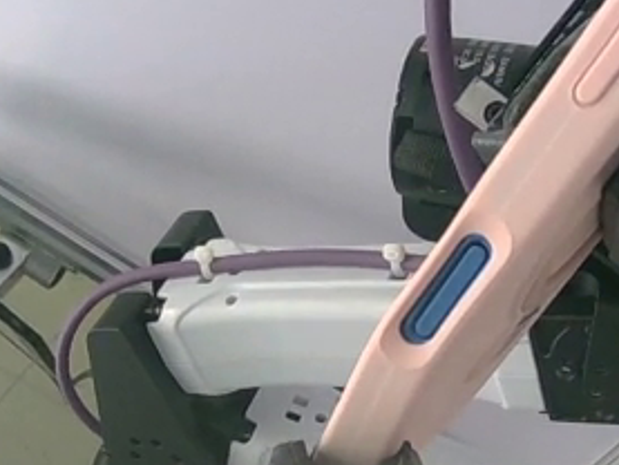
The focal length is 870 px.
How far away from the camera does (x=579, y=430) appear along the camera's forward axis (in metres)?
0.785

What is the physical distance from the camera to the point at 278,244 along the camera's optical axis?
773 millimetres

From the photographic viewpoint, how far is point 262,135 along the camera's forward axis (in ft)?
2.396

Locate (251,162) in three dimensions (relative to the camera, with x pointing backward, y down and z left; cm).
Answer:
(-74.4, -5.6, 4.7)

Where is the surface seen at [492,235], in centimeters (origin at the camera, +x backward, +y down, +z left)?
(-12.5, 0.1, -2.6)

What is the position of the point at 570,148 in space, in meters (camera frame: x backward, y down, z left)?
(-0.122, -0.011, -0.036)

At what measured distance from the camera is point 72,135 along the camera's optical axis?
0.787m

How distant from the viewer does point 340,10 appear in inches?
26.12

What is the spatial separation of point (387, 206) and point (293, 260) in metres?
0.354

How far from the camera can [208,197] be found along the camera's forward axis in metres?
0.774

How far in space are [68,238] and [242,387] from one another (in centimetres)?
45.7

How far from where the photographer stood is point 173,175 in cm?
77.5

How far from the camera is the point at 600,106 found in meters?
0.120

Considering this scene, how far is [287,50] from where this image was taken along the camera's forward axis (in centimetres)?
69.1

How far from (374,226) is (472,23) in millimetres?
180

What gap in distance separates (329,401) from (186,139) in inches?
14.32

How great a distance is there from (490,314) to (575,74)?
38 millimetres
